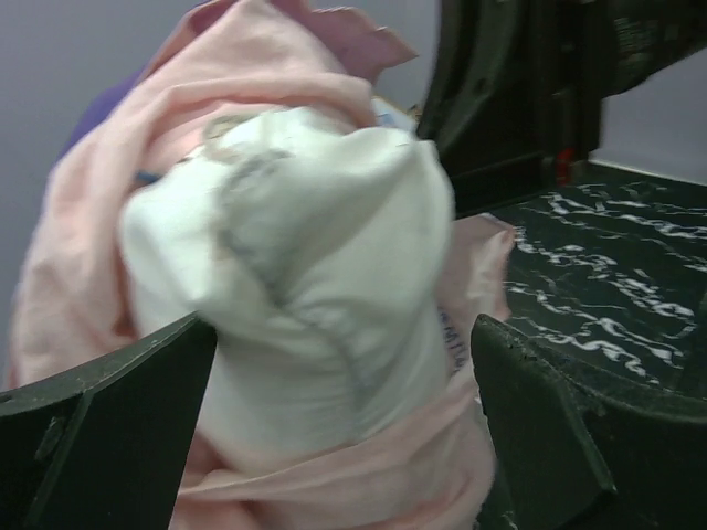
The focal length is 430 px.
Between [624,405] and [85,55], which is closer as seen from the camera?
[624,405]

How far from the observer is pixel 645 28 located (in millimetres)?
180

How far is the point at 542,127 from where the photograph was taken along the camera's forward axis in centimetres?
18.9

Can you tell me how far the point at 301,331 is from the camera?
14.2 centimetres

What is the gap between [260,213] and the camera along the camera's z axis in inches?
5.36

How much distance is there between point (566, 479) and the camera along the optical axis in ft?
0.27

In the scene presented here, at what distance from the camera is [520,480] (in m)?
0.10

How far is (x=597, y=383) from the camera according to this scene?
8.4 cm

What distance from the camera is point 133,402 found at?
0.09 meters

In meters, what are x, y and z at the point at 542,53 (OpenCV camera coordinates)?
(0.077, -0.084, 0.168)

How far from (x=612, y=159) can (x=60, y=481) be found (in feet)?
3.31

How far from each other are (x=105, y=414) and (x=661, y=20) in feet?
0.80

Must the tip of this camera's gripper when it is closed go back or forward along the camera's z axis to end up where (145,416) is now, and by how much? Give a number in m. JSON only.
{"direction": "back", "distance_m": 0.051}

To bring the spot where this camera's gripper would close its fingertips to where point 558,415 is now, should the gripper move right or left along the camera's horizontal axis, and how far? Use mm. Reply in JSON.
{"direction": "right", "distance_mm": 44}

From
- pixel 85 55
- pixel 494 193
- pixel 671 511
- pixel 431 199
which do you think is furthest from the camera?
pixel 85 55

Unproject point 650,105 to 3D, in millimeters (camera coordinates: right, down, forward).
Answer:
(533, -284, 747)

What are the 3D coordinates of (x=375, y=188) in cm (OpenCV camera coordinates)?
(1.0, -2.7, 14.8)

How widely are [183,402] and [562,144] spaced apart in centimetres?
18.8

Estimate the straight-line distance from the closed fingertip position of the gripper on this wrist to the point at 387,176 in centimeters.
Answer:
5.3

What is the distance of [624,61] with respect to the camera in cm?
18.4

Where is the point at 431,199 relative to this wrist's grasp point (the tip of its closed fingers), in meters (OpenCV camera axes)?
(0.033, -0.044, 0.010)

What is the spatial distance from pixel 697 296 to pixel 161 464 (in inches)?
30.34

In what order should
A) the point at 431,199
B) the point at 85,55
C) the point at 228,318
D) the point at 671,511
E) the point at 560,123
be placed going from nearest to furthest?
the point at 671,511, the point at 228,318, the point at 431,199, the point at 560,123, the point at 85,55

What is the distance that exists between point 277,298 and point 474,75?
131 mm

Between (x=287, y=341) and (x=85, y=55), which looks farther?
(x=85, y=55)

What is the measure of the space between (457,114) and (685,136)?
2.582 feet

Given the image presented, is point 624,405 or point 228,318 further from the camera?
point 228,318
